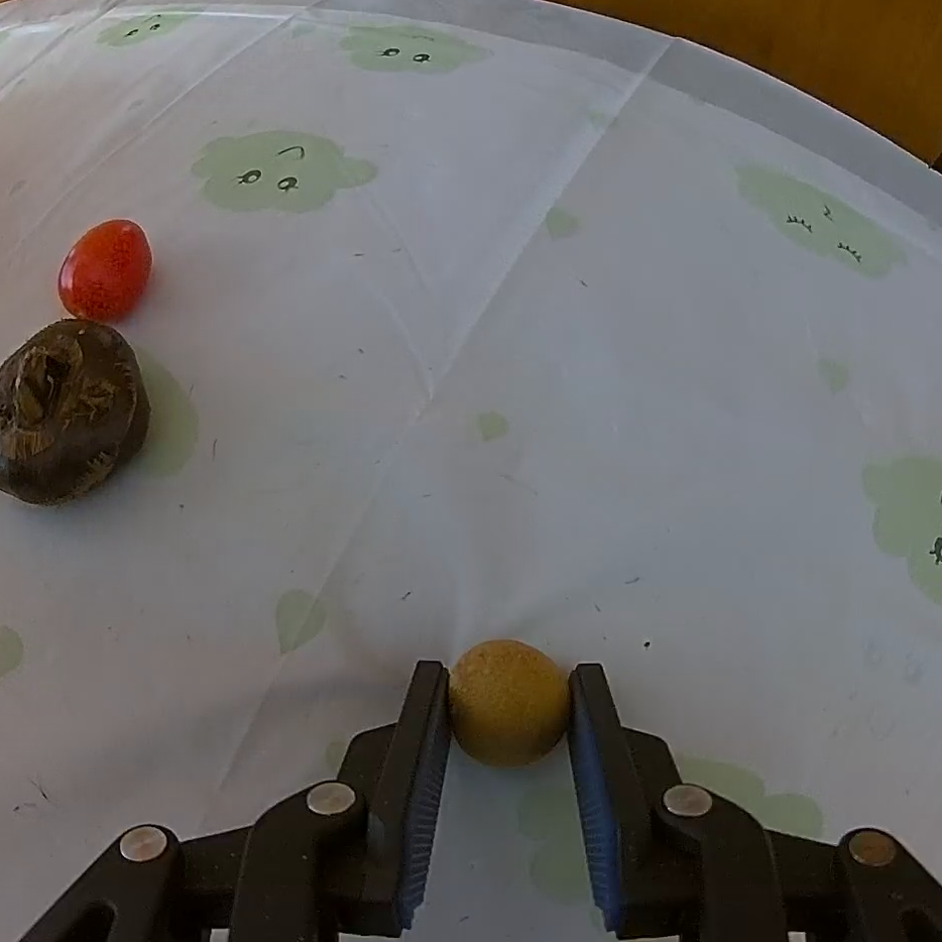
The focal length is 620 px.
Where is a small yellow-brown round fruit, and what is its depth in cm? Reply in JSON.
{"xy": [508, 693], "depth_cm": 10.8}
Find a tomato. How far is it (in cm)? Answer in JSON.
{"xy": [105, 274], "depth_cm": 13.1}
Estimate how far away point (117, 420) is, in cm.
11.8
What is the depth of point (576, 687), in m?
0.11
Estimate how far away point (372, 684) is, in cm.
11.9
